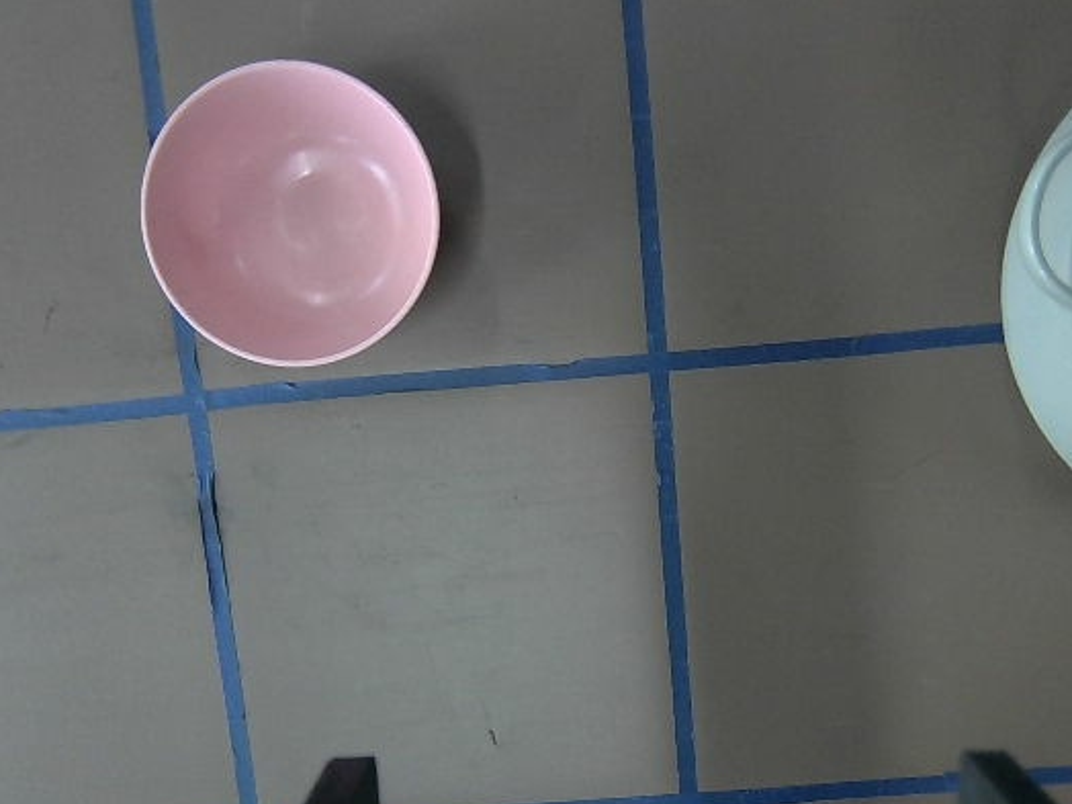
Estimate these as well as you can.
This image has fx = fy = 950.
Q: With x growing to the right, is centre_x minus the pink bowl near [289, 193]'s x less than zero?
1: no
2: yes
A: 1
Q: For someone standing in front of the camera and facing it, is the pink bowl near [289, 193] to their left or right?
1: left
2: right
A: 2
